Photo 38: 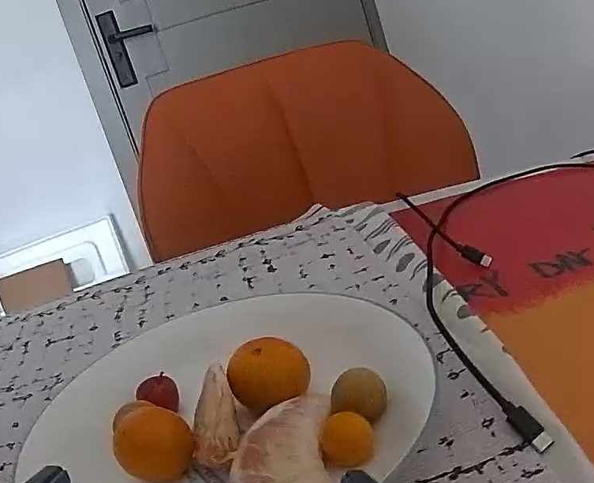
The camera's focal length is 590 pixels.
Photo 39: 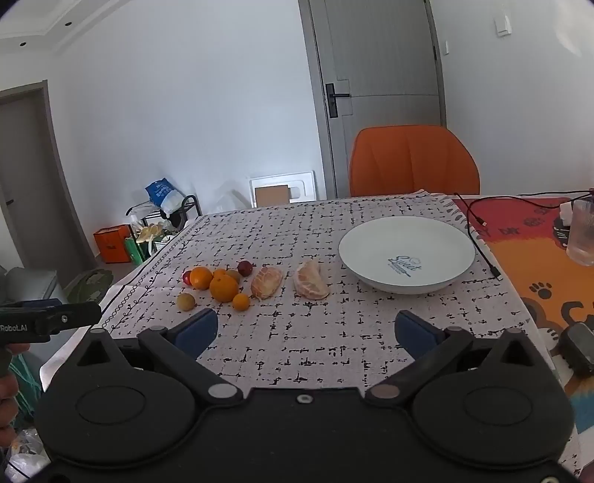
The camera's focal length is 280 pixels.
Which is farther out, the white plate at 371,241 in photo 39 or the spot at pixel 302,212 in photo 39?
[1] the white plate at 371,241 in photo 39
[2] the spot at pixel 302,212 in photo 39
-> 2
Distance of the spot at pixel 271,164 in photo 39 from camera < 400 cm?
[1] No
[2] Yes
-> 2
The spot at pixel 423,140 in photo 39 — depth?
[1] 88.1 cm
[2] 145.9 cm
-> 1
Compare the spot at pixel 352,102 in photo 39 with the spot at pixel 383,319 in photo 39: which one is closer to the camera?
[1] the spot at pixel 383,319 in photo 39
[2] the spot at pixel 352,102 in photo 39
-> 1
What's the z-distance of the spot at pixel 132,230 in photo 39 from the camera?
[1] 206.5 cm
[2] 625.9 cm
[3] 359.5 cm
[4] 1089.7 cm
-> 1
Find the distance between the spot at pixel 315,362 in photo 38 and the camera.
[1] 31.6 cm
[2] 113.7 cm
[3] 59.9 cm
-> 1
